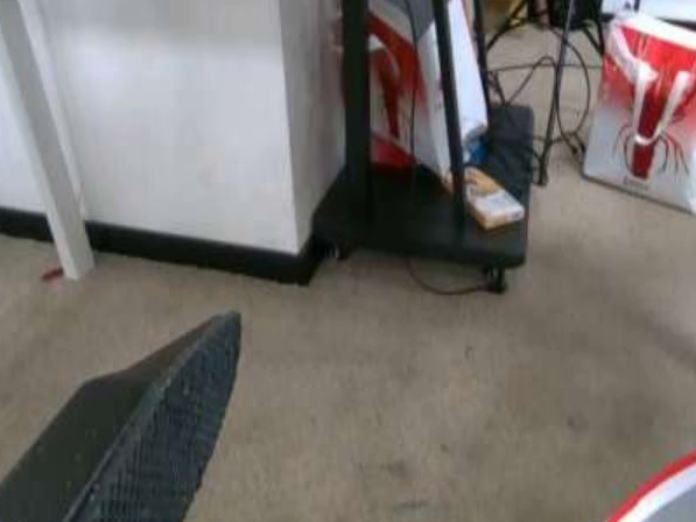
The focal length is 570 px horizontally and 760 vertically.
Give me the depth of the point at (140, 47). It's about 1013 millimeters away.
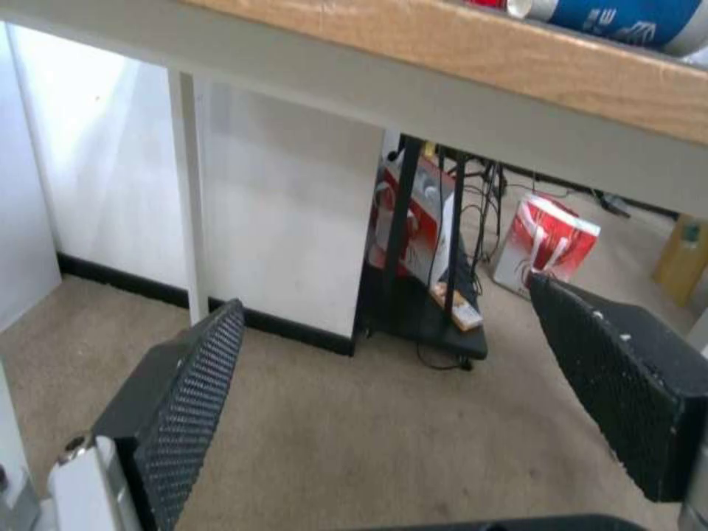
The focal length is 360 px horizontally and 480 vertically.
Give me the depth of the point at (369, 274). It's about 1235 millimeters away.
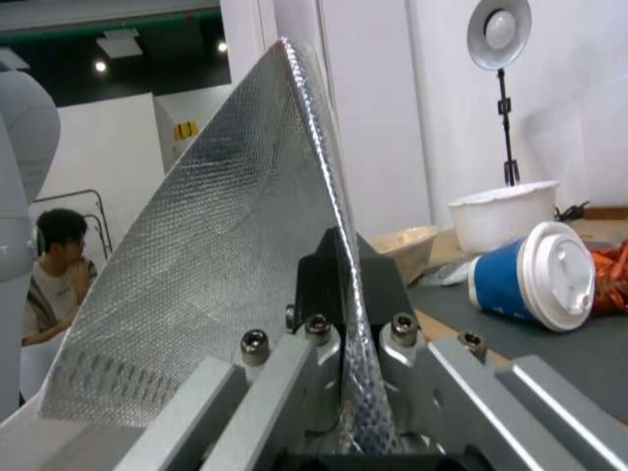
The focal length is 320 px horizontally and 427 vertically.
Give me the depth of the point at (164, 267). It's about 160 millimeters away.
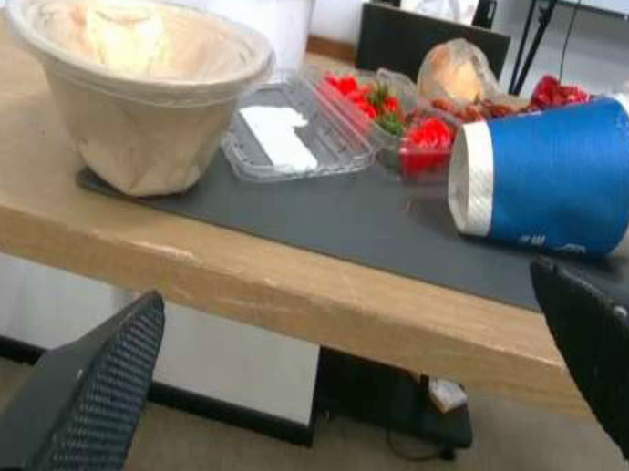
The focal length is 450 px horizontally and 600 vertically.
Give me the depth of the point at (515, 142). It's about 262 millimeters away.
